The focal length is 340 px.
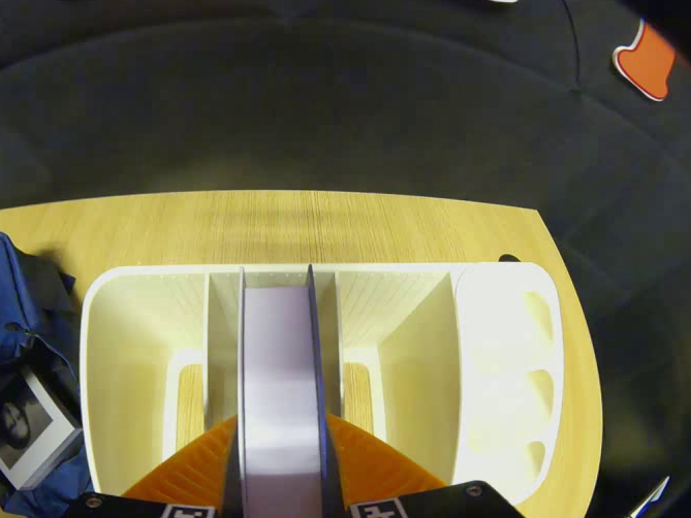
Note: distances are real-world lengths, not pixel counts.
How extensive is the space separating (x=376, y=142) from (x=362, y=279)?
0.24 metres

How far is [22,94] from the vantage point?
0.573ft

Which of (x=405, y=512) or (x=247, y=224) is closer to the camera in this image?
(x=405, y=512)

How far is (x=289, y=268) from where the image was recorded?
0.20 meters

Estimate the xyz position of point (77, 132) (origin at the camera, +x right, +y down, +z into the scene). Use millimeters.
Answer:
(-289, -177, 263)

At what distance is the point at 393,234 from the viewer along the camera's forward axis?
0.48 metres

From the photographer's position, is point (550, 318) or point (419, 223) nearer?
point (550, 318)

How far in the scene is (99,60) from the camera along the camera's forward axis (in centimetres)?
18.7

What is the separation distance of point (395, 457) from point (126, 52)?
0.36 meters

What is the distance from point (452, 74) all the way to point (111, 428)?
465 millimetres

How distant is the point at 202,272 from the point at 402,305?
159mm

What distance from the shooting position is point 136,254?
37.9 centimetres

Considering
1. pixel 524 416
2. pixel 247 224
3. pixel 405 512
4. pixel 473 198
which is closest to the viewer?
pixel 405 512

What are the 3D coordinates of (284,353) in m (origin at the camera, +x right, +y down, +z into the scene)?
(-0.024, 0.044, 0.131)

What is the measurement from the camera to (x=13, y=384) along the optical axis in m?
0.18

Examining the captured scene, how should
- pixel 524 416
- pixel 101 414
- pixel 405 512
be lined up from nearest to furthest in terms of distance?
pixel 405 512
pixel 101 414
pixel 524 416

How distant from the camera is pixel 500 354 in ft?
0.73

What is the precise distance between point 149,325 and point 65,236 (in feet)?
0.97

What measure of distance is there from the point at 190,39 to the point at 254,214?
29.1 cm

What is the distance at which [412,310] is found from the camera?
27.9 centimetres

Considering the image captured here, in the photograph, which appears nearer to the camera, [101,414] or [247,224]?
[101,414]

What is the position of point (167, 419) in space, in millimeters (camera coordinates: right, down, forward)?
(-177, 191, 274)

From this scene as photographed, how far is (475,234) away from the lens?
1.727 feet
